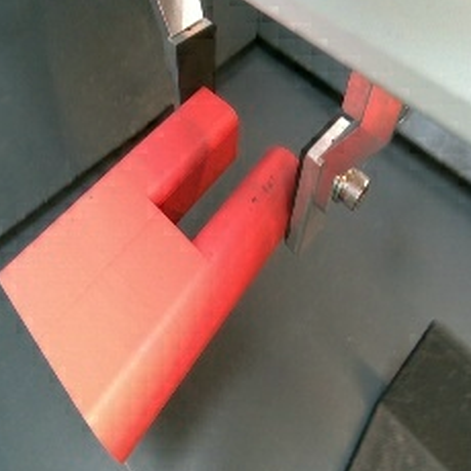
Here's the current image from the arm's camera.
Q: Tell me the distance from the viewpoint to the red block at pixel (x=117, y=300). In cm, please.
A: 11 centimetres
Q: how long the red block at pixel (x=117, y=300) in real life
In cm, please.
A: 11 centimetres
